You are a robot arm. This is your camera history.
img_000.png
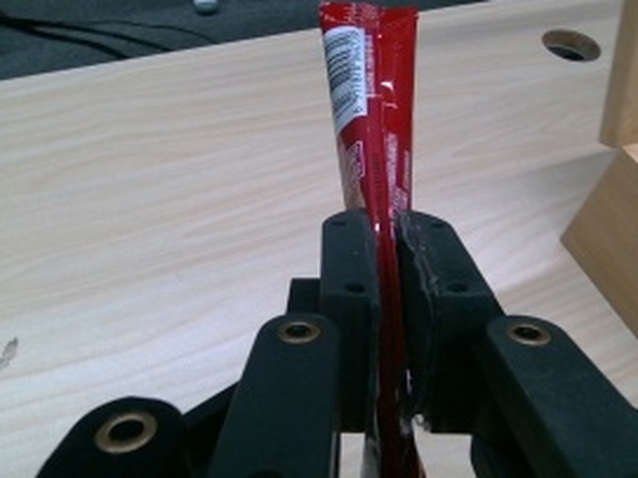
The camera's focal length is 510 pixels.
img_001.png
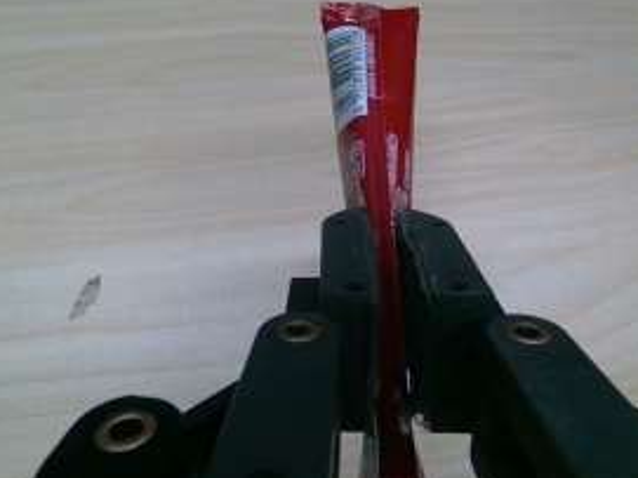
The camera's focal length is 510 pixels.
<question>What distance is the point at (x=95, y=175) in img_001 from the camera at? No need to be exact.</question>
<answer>8 inches</answer>
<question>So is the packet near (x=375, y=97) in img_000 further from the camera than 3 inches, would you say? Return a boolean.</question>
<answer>True</answer>
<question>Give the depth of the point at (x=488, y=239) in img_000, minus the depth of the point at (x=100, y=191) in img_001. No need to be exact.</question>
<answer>4 inches</answer>
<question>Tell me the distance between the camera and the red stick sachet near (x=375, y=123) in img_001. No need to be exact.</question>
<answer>4 inches</answer>
